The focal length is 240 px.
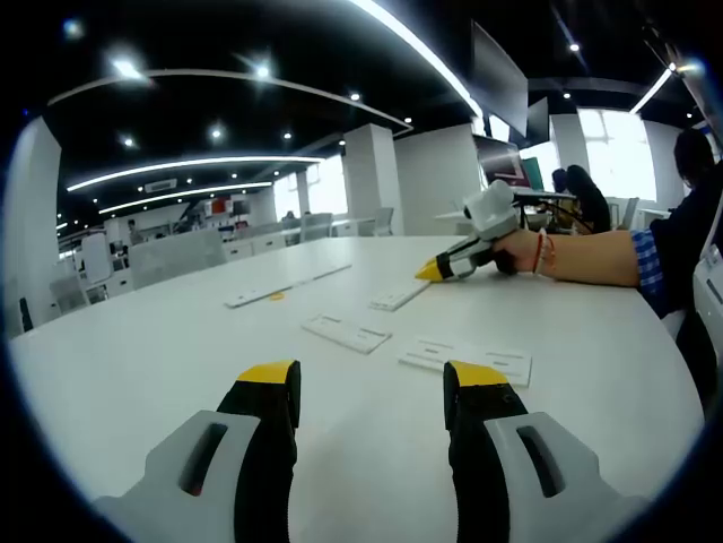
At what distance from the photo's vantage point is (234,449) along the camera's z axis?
0.04 metres

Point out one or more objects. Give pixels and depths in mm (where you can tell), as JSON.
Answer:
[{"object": "narrow strip", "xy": [399, 295], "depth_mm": 371}, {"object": "socket holder cover", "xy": [347, 332], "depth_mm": 286}, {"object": "wide white table", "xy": [136, 339]}]

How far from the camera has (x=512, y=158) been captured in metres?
0.94

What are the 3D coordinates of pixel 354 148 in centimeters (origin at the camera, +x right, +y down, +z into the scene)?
(-28.3, -226.0, 421.8)

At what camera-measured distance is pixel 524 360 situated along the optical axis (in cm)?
16.8

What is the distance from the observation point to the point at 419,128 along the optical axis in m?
4.42

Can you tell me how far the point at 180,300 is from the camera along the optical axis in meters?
0.49

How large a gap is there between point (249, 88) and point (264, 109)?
25.42 inches

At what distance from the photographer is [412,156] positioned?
4.72m

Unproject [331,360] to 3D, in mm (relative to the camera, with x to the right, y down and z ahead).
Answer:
(-38, 96, 230)

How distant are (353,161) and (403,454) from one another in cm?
470.2

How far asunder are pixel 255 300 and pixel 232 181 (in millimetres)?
6134

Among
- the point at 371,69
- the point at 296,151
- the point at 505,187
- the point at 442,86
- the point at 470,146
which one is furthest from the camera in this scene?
the point at 296,151

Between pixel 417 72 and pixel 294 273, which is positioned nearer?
pixel 294 273

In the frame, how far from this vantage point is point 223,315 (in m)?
0.38

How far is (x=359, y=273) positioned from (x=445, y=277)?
21.5cm

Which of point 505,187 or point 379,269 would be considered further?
point 379,269

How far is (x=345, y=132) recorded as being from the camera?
4.38 metres
